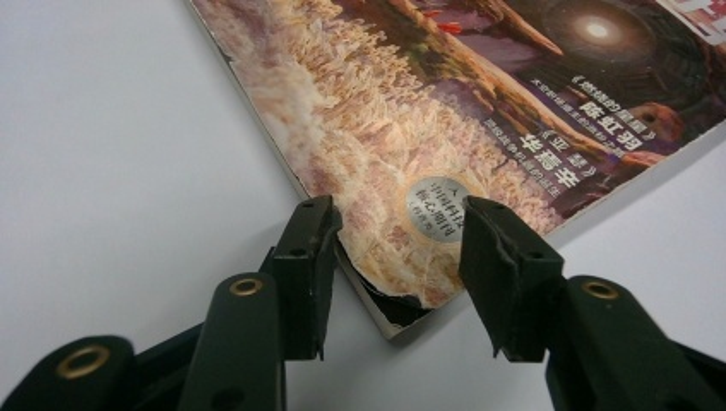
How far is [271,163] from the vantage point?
0.147 meters

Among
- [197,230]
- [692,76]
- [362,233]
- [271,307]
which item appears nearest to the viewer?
[271,307]

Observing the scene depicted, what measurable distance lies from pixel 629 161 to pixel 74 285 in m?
0.195

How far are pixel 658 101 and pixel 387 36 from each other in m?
0.110

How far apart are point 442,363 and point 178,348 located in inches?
3.15

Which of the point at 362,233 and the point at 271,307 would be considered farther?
the point at 362,233

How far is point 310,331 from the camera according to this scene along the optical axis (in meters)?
0.074

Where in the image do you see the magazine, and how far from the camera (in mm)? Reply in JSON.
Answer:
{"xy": [480, 112], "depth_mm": 130}

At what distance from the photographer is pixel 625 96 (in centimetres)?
14.4

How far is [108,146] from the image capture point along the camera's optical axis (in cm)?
14.4

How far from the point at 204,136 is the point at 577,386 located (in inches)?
5.77

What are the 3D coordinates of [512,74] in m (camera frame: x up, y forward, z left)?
(0.054, 0.151, -0.061)

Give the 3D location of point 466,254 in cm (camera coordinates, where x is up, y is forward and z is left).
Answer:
(-1.2, 9.5, -2.6)

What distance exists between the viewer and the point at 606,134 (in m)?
0.141

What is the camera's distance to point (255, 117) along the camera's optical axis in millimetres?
157

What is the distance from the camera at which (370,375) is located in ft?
0.368

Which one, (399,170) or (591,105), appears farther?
(591,105)

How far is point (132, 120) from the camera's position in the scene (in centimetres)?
15.1
